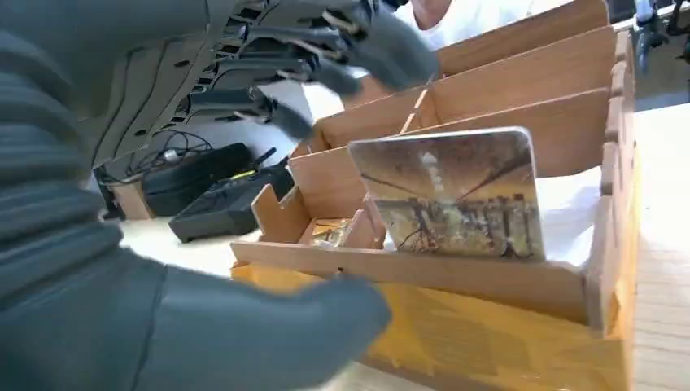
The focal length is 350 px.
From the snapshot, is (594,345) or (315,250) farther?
(315,250)

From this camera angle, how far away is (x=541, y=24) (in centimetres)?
19.8

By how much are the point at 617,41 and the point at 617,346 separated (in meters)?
0.133

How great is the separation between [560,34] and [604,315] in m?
0.165

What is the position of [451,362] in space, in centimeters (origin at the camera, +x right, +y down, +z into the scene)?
(4.4, 6.7, 14.3)

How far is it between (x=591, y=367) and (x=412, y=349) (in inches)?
2.65

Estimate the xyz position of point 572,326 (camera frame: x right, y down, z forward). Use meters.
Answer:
(0.067, 0.038, 0.103)

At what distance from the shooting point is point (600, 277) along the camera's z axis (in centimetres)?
9.2

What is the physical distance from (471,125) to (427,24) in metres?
0.707

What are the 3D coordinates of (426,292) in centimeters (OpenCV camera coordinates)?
(3.1, 3.6, 13.3)

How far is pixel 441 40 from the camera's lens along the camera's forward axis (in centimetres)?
78.2

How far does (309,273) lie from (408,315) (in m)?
0.055

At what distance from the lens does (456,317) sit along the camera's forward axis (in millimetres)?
130

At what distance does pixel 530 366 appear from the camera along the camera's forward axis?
0.119m

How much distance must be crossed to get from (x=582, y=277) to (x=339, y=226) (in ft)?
0.540

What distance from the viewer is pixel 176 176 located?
29.83 inches

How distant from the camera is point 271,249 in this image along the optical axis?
7.49 inches

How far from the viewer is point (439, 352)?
5.69 inches

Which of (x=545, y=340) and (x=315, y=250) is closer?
(x=545, y=340)

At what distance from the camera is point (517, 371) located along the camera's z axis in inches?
4.89
